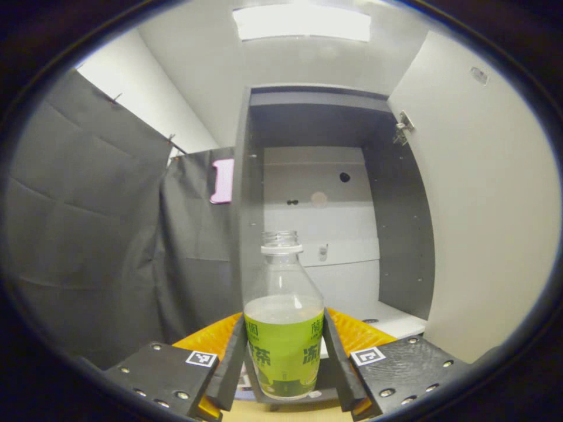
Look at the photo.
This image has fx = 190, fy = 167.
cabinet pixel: <315, 193>
